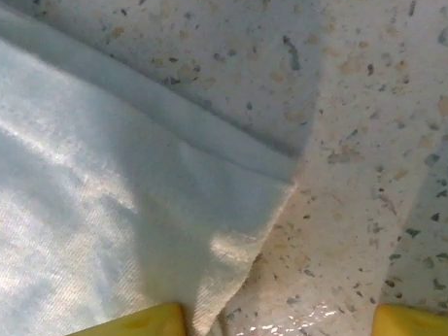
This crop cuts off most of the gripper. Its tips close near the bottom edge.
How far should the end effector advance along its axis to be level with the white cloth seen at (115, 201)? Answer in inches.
0.6 inches
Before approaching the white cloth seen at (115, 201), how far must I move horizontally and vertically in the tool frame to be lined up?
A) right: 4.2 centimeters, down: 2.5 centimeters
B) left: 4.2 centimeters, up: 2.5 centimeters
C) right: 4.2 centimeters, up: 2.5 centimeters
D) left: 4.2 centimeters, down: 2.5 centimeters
B
